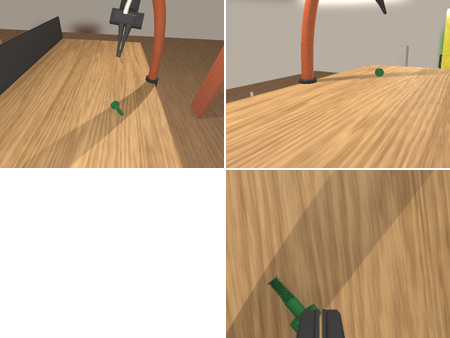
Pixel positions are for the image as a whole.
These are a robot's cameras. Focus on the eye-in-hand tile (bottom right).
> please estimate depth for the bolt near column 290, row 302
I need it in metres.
0.417 m.
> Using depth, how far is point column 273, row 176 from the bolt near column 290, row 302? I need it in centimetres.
19.5 cm.
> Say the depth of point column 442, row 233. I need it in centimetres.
49.3 cm.
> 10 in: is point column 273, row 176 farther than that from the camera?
Yes.
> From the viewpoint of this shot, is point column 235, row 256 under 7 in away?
No.
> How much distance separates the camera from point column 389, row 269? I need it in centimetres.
47.7 cm.
